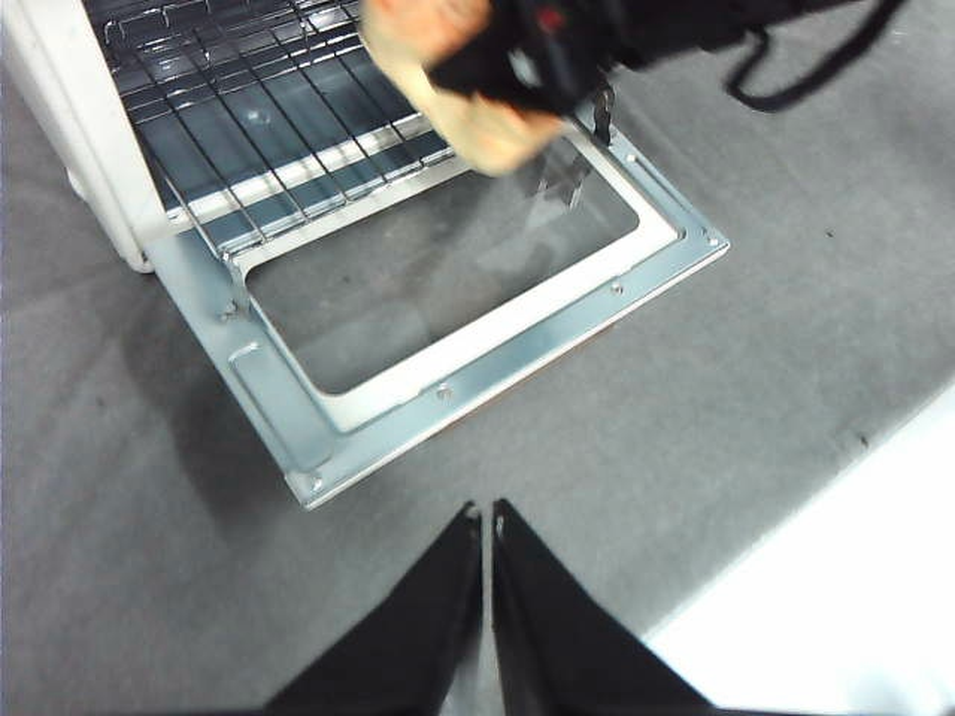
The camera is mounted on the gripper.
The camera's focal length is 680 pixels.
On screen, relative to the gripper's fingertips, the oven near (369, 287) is higher.
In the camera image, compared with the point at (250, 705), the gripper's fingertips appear higher.
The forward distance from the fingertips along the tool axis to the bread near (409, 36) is 19.4cm.
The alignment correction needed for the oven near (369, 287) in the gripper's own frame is 7.2cm left and 3.0cm down.
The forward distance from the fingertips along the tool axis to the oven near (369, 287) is 28.1cm.
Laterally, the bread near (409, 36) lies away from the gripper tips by 3.3cm left.
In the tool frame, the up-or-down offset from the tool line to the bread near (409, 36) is 9.8cm up.
